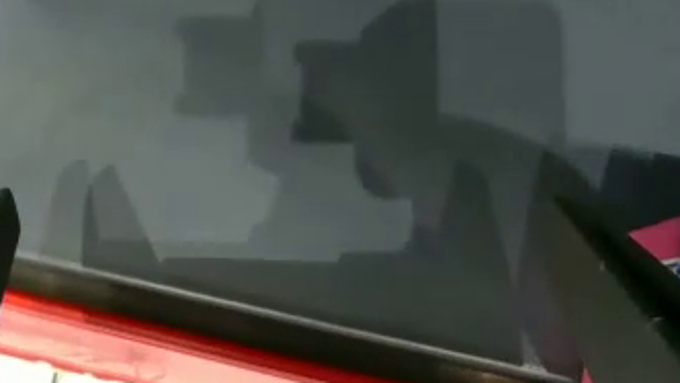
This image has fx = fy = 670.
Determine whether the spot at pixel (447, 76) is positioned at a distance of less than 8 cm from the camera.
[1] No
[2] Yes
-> 1
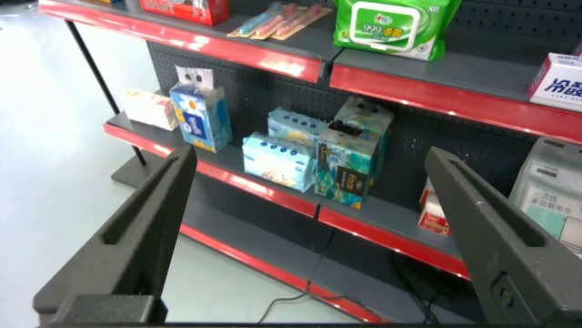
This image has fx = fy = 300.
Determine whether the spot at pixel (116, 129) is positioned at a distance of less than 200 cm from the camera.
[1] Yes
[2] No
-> 1
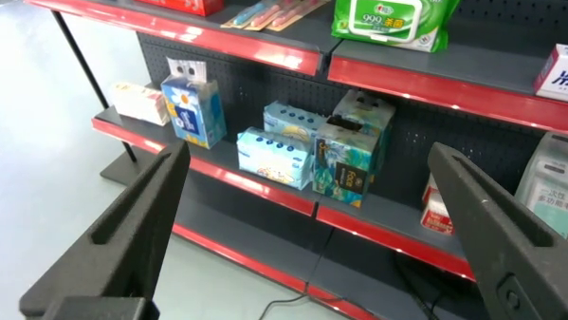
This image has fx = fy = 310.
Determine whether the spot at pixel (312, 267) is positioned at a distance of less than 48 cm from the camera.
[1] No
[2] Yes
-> 1
